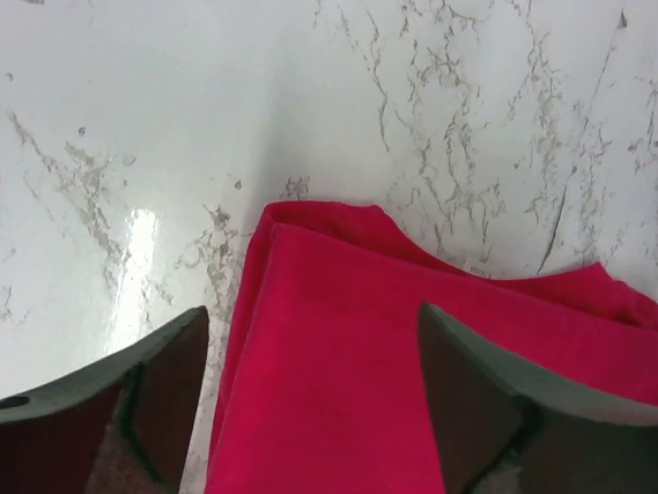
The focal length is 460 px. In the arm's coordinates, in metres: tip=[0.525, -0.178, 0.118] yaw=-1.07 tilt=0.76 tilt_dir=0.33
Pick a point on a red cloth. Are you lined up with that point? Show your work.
Red cloth: at (324, 449)
Spot straight below the gripper: (290, 279)
Offset right in the picture ≈ 0.019 m
Offset up in the picture ≈ -0.099 m
Picture right, in the arm's axes = (cos(yaw), sin(yaw)) = (cos(-1.07), sin(-1.07)) = (0.480, -0.877)
Picture up, in the arm's axes = (-sin(yaw), cos(yaw)) = (0.877, 0.480)
Move = offset right × picture right + offset up × picture up = 0.019 × (0.480, -0.877) + (-0.099) × (0.877, 0.480) = (-0.078, -0.064) m
New position = tip + move = (0.525, -0.178) + (-0.078, -0.064) = (0.447, -0.242) m
Length of the move = √((-0.078)² + (-0.064)²) = 0.101 m
Lined up (within 0.02 m)? 0.101 ≥ 0.02, so no
